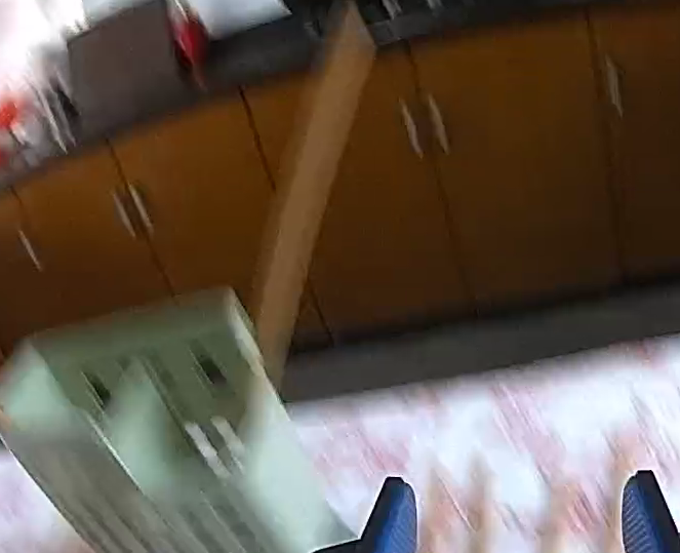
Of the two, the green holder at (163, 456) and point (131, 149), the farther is point (131, 149).
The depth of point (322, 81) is 1.33 meters.
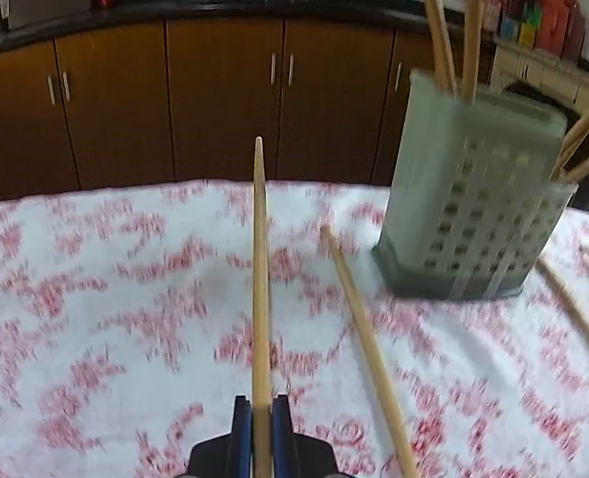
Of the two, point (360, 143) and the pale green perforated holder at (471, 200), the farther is point (360, 143).
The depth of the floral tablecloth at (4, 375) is 0.18 meters.
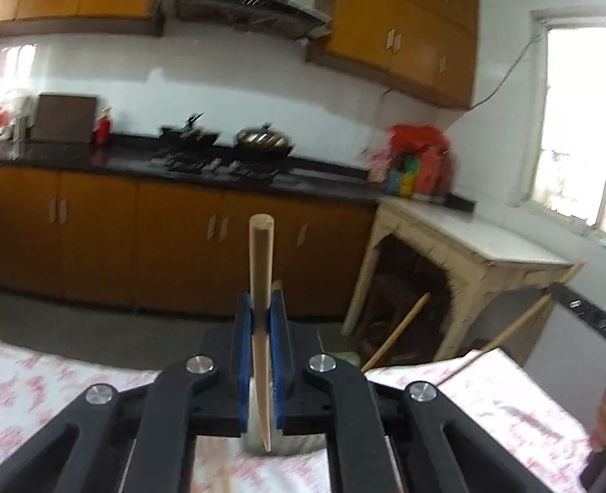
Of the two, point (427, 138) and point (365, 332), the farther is point (427, 138).
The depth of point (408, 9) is 1.48 meters.
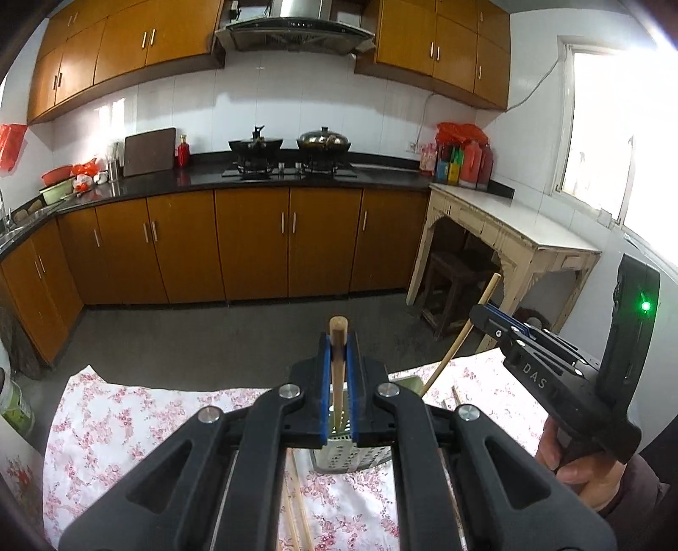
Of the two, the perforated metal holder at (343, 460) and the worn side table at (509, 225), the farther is the worn side table.
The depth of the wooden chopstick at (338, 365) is 0.12 meters.
